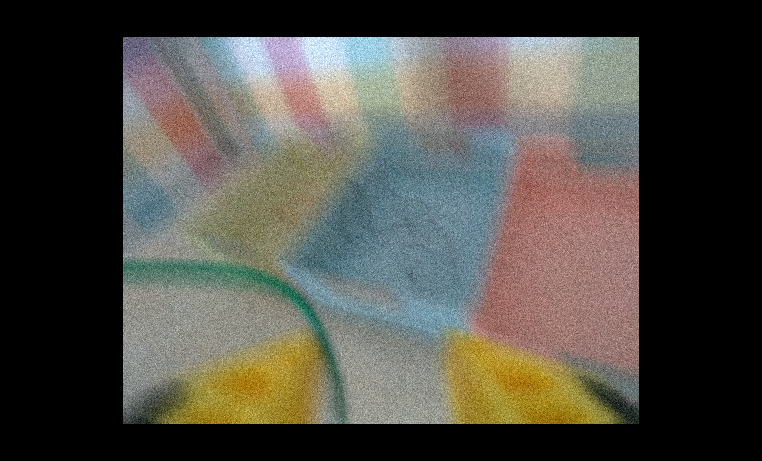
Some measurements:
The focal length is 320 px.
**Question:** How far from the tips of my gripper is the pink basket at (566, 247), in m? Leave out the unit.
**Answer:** 0.357

